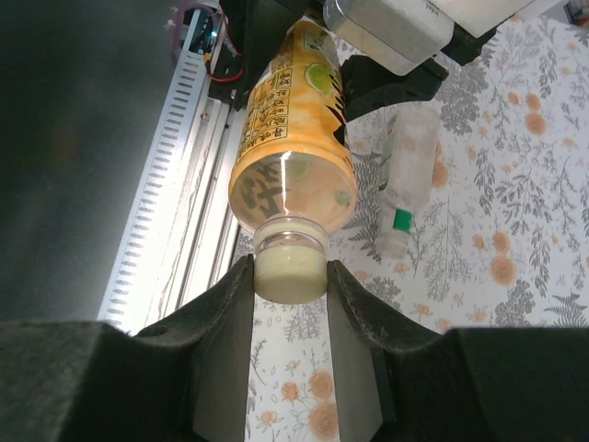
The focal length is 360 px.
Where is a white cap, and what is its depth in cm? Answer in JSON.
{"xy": [291, 244], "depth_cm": 14.2}
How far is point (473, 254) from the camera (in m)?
0.517
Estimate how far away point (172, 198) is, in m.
0.446
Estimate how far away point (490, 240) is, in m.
0.528
